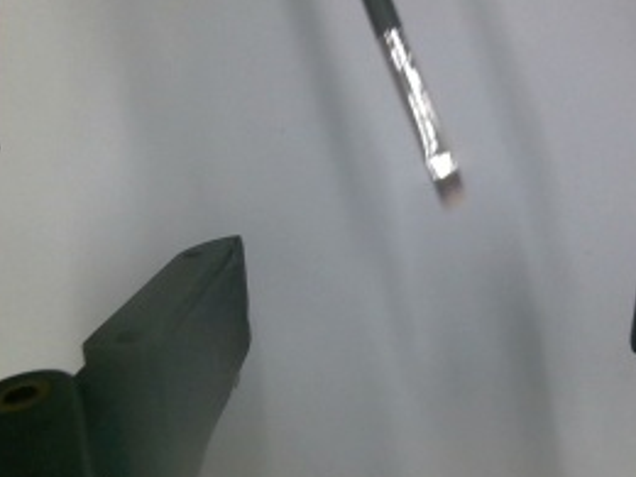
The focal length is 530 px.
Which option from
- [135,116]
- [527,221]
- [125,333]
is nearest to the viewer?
[125,333]

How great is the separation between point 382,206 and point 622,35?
0.297 feet

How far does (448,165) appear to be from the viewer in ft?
0.509

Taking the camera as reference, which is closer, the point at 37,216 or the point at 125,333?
the point at 125,333

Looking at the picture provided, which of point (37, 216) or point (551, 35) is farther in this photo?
point (37, 216)

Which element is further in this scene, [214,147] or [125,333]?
[214,147]

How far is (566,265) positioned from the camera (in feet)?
0.477

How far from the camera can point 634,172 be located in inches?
5.70

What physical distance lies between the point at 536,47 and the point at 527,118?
2.3 centimetres

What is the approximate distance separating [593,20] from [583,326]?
0.306ft

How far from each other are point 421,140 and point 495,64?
33 millimetres

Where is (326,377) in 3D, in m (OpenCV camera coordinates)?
(0.003, 0.040, 0.155)

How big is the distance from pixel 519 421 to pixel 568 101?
95 mm

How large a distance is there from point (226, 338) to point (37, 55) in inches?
5.49

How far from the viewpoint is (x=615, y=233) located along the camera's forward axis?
0.472 ft

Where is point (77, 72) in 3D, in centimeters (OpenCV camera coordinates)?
(-7.5, -5.3, 17.9)

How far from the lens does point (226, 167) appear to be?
16.7 centimetres

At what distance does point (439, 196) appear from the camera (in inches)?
6.09

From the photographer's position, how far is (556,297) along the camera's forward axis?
14.5cm

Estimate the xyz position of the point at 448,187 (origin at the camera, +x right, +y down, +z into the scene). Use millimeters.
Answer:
(39, -15, 154)

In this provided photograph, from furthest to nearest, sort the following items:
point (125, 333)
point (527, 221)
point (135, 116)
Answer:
point (135, 116), point (527, 221), point (125, 333)

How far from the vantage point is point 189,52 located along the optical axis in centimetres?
17.4

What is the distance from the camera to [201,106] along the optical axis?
0.171 metres
